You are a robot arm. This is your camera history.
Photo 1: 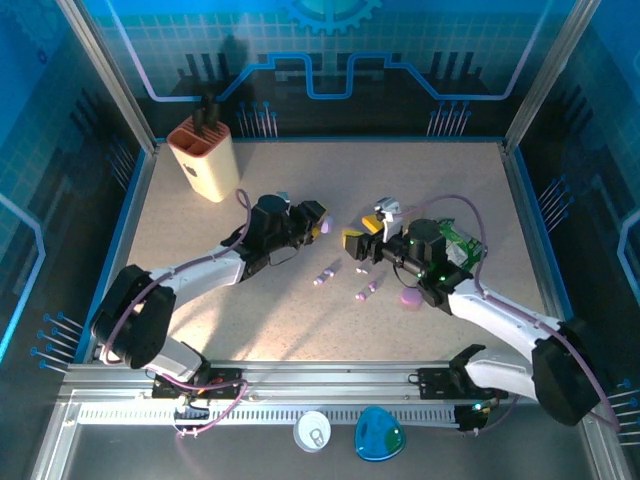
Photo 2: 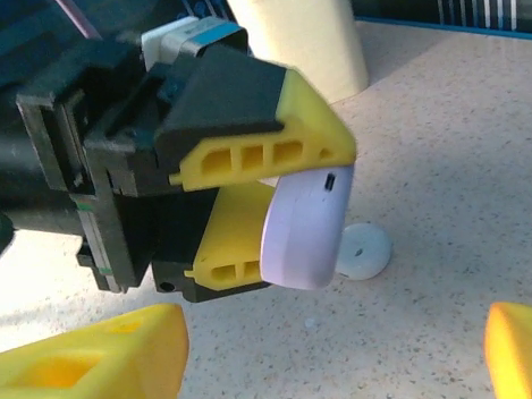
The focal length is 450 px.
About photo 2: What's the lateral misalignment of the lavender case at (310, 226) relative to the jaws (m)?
Left 0.008 meters.
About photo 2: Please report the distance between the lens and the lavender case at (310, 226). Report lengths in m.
0.153 meters.
